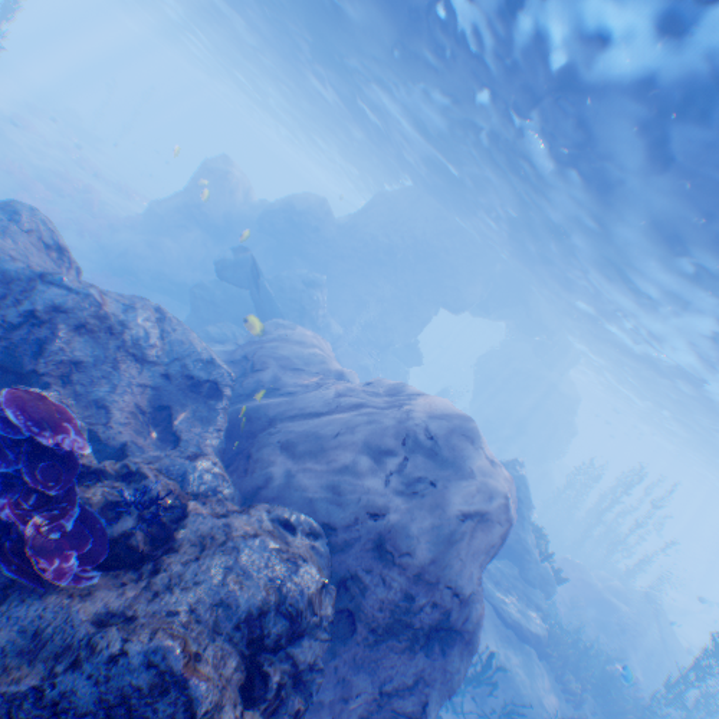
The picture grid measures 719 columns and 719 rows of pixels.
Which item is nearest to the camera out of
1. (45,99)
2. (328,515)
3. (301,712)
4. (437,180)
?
(301,712)

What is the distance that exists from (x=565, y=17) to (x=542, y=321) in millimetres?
25381

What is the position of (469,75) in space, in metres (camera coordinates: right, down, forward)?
(3.15, -7.99, 13.54)

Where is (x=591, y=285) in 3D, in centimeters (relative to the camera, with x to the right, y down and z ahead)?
(1094, -341, 2150)

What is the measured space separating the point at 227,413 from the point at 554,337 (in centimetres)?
3036

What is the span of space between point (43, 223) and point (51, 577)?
7917 millimetres

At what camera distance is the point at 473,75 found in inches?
527

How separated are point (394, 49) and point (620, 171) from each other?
8334mm

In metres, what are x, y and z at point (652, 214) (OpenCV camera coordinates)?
(8.12, -3.96, 12.74)

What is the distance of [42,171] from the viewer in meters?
28.4

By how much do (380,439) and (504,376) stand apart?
112 feet

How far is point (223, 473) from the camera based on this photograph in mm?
6459

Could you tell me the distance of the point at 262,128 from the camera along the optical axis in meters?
61.2

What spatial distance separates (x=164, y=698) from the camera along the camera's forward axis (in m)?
3.15

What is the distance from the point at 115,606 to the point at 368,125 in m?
26.0

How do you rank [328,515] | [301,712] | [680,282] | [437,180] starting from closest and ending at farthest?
[301,712], [328,515], [680,282], [437,180]

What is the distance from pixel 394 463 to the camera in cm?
727

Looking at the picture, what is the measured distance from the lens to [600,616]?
2160 cm

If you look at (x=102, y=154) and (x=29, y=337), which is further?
(x=102, y=154)

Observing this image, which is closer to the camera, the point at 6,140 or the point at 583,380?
the point at 6,140

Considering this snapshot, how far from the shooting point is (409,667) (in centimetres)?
585

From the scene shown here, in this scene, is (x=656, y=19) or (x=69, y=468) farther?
(x=656, y=19)

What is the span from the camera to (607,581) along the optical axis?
2491cm
